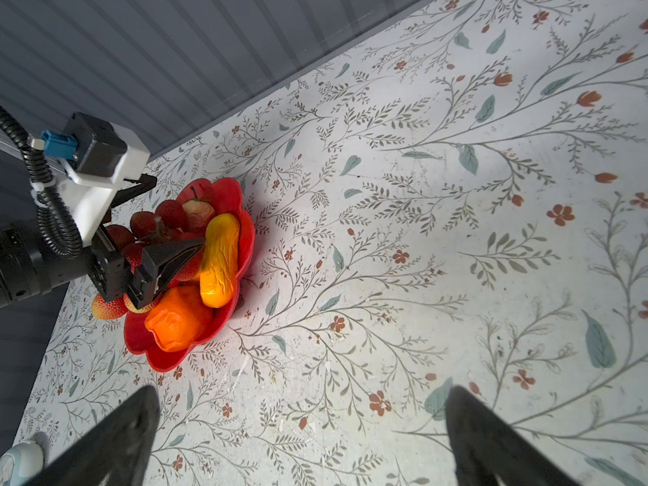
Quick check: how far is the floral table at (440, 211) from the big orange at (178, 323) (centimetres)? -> About 30.8 cm
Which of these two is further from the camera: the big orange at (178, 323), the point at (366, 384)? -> The big orange at (178, 323)
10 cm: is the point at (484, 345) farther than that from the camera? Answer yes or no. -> Yes
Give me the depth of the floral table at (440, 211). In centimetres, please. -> About 29.1 cm
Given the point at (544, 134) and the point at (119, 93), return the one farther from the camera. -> The point at (119, 93)
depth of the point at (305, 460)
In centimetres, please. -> About 26.8 cm
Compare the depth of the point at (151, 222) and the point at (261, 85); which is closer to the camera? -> The point at (151, 222)
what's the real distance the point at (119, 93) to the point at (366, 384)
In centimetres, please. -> About 67.2 cm
